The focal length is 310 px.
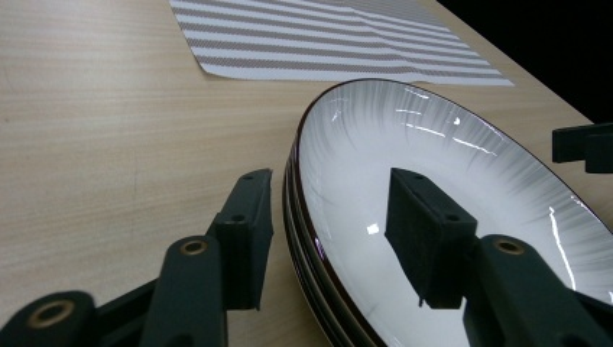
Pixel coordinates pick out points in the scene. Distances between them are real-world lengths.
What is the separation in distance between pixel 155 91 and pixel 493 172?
0.713 feet

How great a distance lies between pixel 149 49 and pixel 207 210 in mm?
128

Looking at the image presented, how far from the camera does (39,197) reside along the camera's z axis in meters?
0.122

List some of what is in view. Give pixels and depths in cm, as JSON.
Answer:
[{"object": "glossy top plate", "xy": [447, 180], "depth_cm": 20.9}]

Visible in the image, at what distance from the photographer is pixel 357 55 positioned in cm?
31.4

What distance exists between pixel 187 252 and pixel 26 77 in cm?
16.1

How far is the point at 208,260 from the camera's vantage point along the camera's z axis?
61 millimetres

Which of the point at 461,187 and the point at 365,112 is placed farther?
the point at 461,187

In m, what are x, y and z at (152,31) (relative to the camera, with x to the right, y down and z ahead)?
(-0.108, -0.100, 0.218)

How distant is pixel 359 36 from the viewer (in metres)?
0.346

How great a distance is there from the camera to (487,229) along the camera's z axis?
7.94 inches

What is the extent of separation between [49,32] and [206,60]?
88 millimetres

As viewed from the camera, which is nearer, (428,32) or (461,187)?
(461,187)

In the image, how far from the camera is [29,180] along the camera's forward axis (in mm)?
125

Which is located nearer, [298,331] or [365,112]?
[298,331]

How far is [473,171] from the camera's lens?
208mm

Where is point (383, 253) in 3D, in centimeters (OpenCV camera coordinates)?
(3.8, 3.9, 15.3)

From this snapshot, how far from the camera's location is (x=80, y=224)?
4.77 inches
